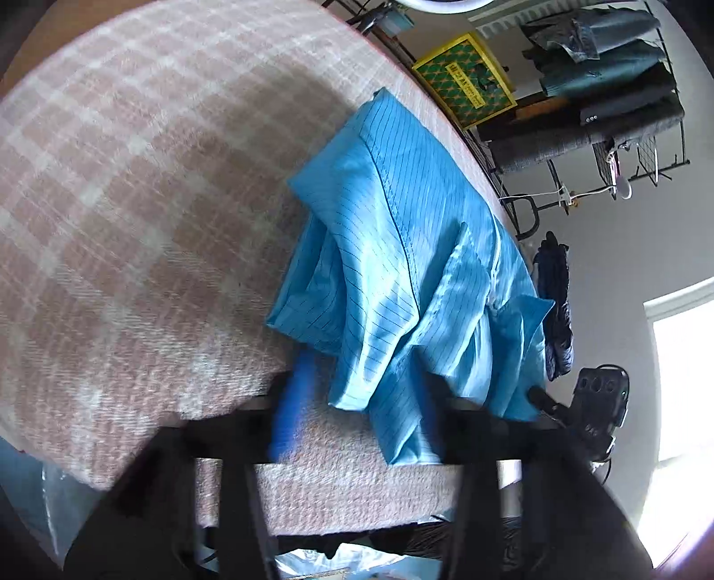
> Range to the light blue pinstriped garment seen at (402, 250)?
14.1 centimetres.
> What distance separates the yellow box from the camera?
77.1 centimetres.
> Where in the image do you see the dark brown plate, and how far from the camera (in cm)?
No dark brown plate in view, so I can't say.
